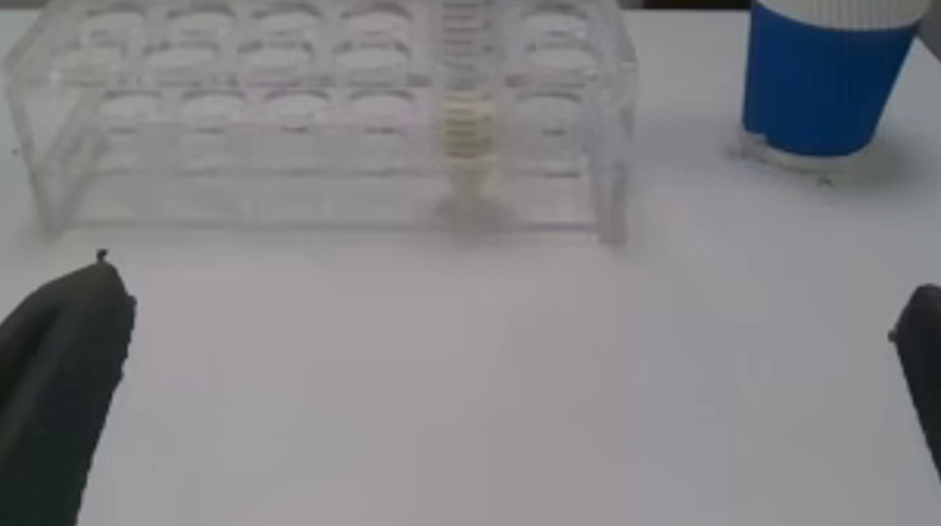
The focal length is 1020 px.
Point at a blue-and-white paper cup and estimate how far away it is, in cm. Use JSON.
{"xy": [814, 29], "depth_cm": 41.2}
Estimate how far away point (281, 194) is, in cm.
41.9
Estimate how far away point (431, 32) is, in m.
0.380
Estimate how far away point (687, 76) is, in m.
0.535
